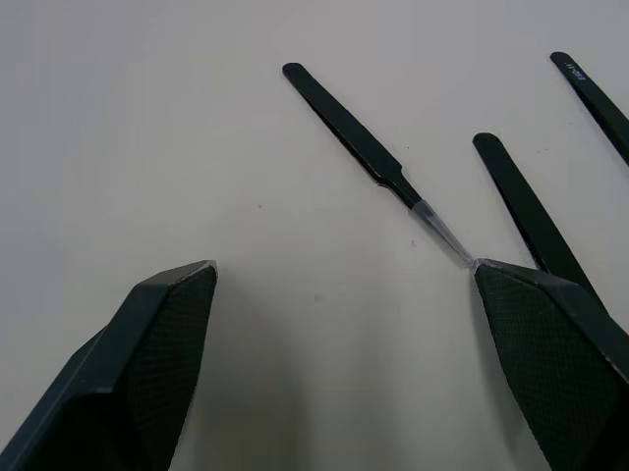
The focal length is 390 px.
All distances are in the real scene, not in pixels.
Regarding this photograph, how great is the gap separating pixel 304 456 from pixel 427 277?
0.05 metres

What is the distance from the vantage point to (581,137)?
0.444ft

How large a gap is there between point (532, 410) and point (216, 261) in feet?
0.26

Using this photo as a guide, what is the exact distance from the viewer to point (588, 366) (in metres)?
0.06

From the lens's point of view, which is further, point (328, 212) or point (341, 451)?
point (328, 212)

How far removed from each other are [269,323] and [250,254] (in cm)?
2.0

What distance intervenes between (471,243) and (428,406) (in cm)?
4.7

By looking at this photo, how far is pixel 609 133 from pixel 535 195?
0.151 feet

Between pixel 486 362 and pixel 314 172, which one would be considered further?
pixel 314 172

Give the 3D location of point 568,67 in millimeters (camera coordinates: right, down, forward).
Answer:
(103, -68, 154)

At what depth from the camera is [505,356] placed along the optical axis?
0.09m

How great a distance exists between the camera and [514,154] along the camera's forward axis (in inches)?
5.09

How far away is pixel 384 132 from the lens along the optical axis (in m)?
0.13

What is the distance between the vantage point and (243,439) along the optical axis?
0.08m

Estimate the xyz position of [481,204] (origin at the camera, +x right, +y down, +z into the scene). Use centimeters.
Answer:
(5.1, -0.9, 11.7)

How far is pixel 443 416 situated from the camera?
8.7 cm

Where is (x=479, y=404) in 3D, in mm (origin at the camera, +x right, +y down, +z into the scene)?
(38, 39, 88)

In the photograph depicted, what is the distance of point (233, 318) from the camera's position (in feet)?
0.32

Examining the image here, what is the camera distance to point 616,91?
0.15m

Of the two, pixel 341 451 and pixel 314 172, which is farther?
pixel 314 172

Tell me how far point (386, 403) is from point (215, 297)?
0.05m
